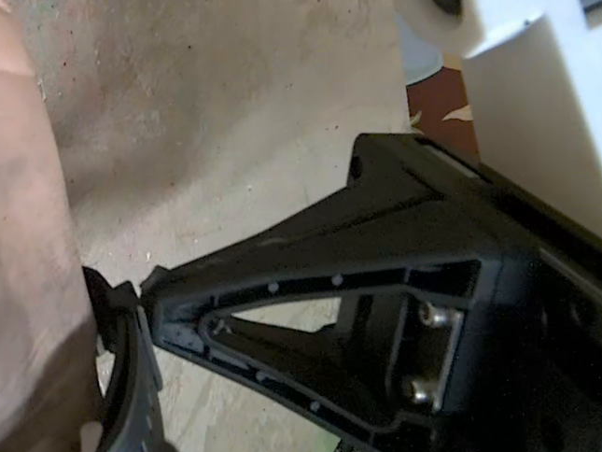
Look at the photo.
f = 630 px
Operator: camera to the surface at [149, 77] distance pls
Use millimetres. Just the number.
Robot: 256
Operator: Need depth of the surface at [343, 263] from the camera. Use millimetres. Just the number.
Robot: 172
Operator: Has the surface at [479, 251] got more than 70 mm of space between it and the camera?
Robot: yes
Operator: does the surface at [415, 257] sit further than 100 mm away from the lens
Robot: yes
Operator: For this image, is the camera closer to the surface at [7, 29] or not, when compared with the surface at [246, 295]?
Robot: yes
